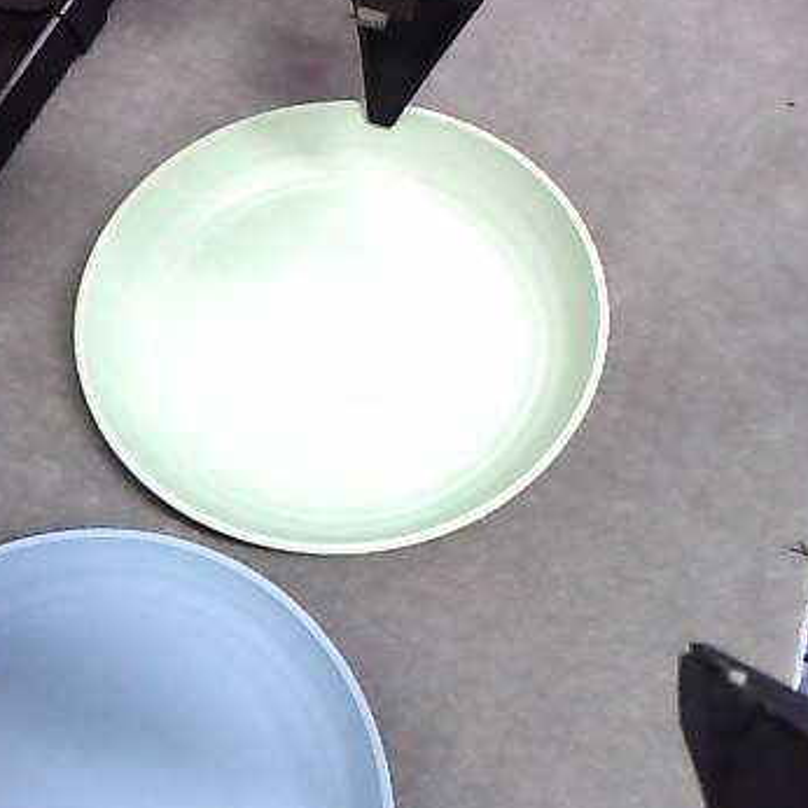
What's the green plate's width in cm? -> 20.1
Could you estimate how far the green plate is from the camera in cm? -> 42.3
